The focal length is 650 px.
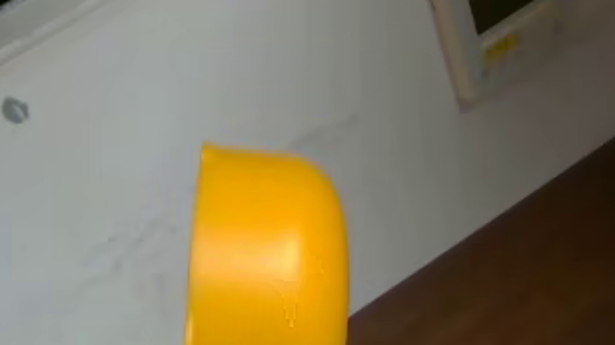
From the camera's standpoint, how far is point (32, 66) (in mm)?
441

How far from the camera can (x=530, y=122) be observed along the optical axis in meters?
0.681

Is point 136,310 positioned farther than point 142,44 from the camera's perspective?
Yes

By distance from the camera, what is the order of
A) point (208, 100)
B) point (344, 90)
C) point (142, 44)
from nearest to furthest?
point (142, 44)
point (208, 100)
point (344, 90)

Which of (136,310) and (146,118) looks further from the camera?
(136,310)

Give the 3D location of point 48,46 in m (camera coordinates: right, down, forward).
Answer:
(-0.183, -0.090, 0.443)

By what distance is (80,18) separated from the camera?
0.449m

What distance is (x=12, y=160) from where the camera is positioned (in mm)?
451

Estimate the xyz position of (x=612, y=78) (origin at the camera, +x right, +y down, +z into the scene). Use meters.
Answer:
(0.301, -0.092, 0.718)

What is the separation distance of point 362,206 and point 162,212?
0.191m

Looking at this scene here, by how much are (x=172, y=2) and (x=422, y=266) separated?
1.181 feet

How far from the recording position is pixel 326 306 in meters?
0.111

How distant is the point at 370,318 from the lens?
2.086 ft

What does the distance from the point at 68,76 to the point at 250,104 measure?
0.147 m

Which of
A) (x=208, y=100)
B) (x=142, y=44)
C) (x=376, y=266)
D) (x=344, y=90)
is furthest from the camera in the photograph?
(x=376, y=266)

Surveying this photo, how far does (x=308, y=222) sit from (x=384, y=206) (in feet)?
1.695

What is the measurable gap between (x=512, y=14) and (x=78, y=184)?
0.400m

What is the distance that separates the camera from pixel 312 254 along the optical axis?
0.111 metres

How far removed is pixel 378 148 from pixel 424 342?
17.6 cm

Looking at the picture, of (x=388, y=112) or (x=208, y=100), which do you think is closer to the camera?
(x=208, y=100)

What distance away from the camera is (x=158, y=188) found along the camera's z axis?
51.2 cm

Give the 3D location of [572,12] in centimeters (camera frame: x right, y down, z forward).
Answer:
(23.6, -14.4, 64.8)

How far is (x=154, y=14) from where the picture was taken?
1.555ft
